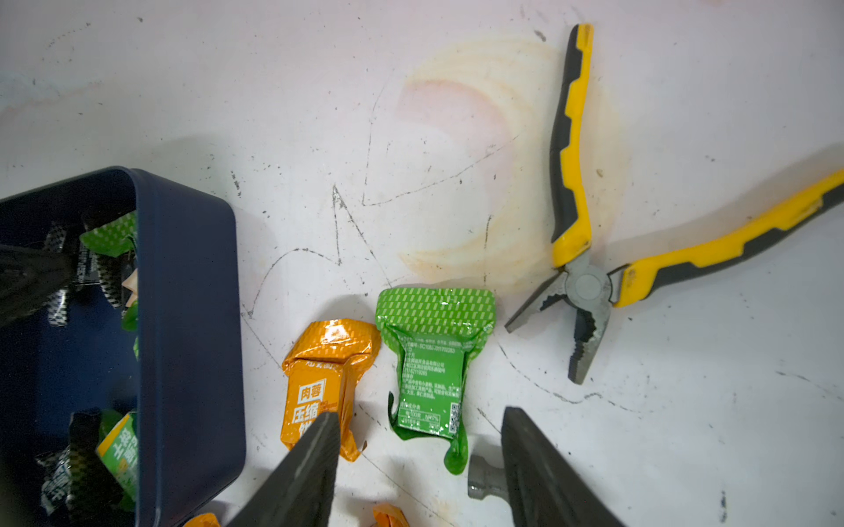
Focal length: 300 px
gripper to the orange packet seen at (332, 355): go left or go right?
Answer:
The answer is left.
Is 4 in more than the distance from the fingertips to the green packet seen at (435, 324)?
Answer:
Yes
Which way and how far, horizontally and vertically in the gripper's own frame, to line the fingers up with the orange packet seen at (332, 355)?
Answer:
Move the gripper 50 mm left and 36 mm down.
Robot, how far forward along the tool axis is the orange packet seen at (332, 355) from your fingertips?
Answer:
Approximately 67 mm.
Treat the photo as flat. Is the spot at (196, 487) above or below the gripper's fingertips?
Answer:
In the photo, the spot at (196, 487) is below the gripper's fingertips.
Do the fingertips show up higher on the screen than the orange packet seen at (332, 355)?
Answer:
No.
